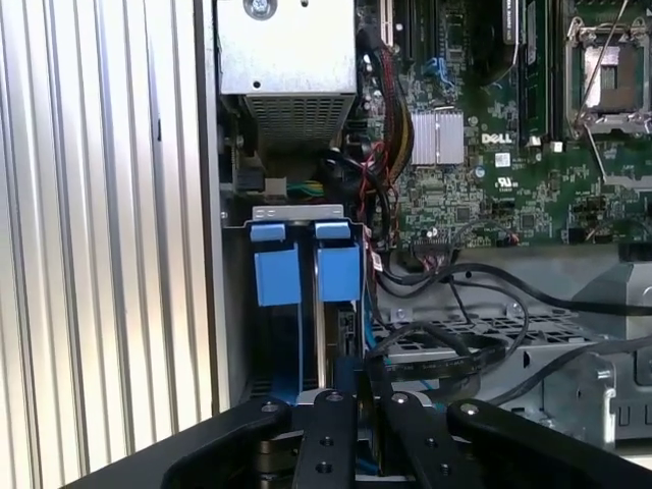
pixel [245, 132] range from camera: 216 millimetres
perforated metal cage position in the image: [551, 328]
